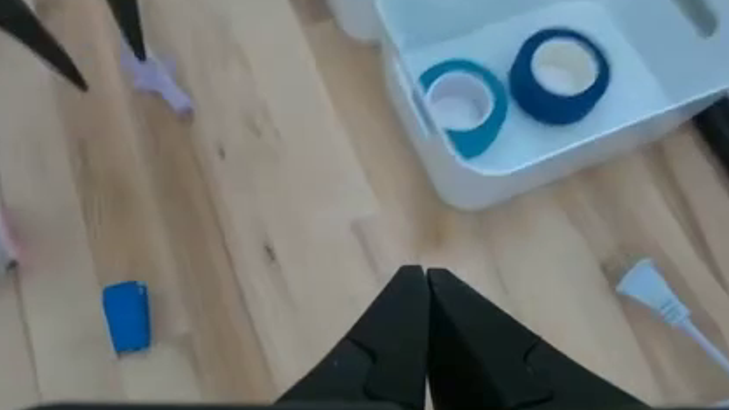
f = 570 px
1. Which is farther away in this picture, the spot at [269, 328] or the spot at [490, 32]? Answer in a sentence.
Between the spot at [269, 328] and the spot at [490, 32], the greater distance from the camera belongs to the spot at [490, 32].
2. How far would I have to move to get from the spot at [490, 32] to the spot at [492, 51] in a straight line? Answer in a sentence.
The Euclidean distance from the spot at [490, 32] to the spot at [492, 51] measures 1.6cm.
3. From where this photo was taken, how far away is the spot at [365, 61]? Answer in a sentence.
The camera sees the spot at [365, 61] at a depth of 39.9cm.
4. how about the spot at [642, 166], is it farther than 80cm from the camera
no
